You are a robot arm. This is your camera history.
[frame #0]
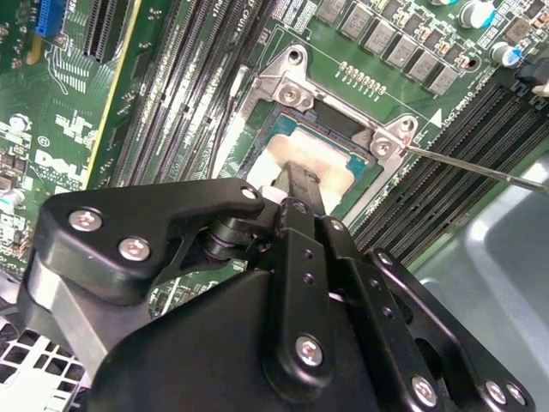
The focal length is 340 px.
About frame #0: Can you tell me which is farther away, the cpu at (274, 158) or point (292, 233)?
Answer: the cpu at (274, 158)
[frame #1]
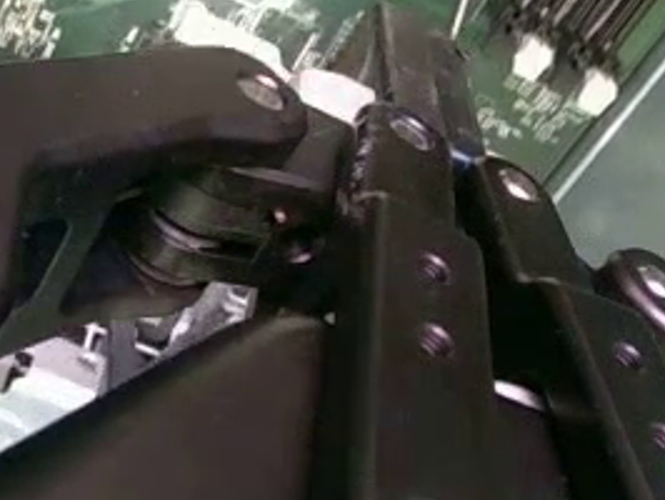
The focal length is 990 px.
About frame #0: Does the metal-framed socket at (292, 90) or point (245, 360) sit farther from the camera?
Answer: the metal-framed socket at (292, 90)
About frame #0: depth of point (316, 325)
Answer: approximately 6.9 centimetres
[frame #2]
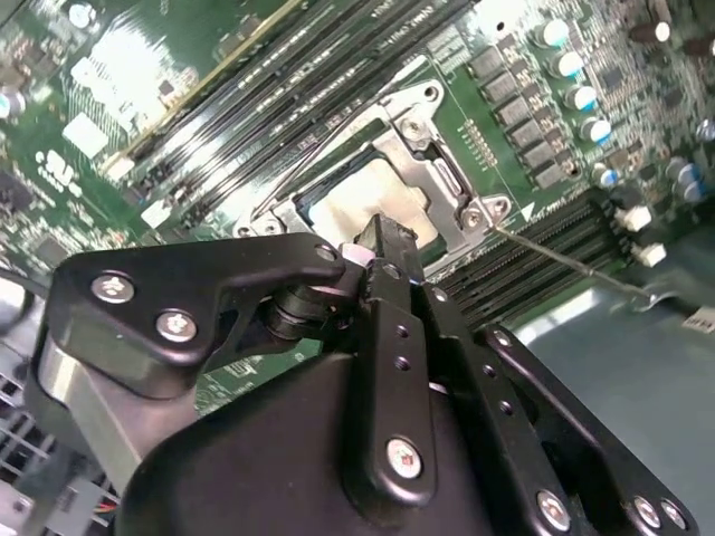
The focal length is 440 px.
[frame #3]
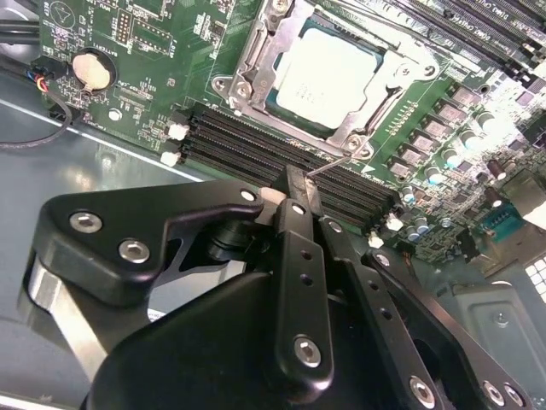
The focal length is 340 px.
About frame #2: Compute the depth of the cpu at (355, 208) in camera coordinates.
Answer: approximately 17.9 centimetres
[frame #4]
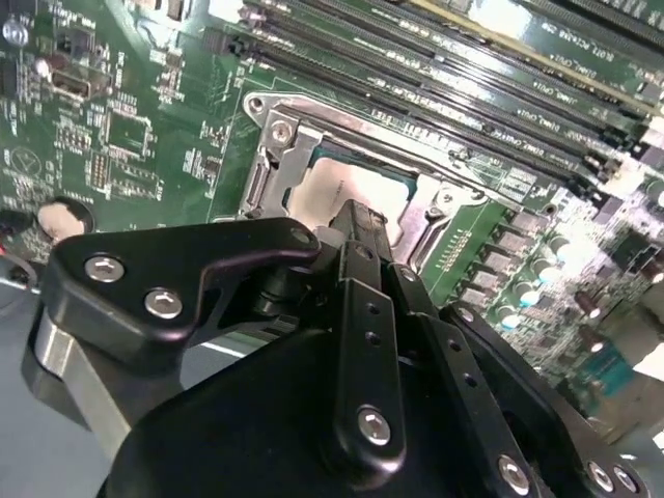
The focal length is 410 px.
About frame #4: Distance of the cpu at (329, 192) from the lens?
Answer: approximately 16.4 centimetres
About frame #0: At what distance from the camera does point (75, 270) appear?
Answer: approximately 6.4 centimetres
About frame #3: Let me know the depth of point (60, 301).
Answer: approximately 6.8 centimetres
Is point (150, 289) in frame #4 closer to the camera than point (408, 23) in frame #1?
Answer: yes
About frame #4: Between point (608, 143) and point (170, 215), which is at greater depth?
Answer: point (170, 215)
